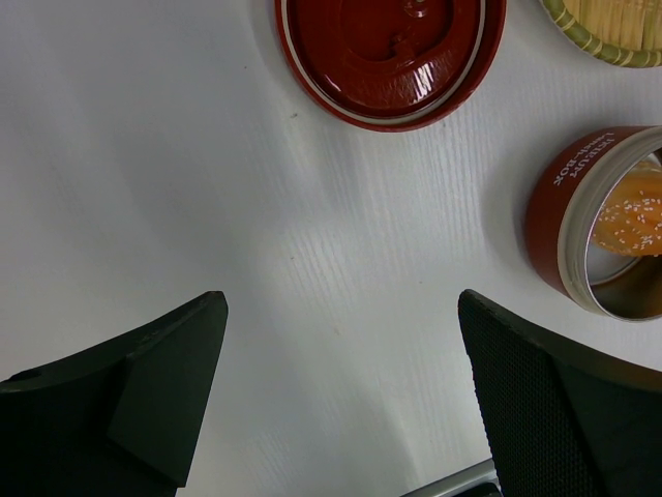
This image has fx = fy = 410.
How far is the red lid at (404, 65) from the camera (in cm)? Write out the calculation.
True size ≈ 10.5 cm
Opposite edges: (291, 65), (488, 65)
Size in pixels = 488 - 291 = 197 px
Distance = focal length * true size / size in pixels = 410 * 10.5 / 197 = 21.9 cm
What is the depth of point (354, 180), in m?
0.23
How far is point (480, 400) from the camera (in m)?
0.13
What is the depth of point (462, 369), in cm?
29.5
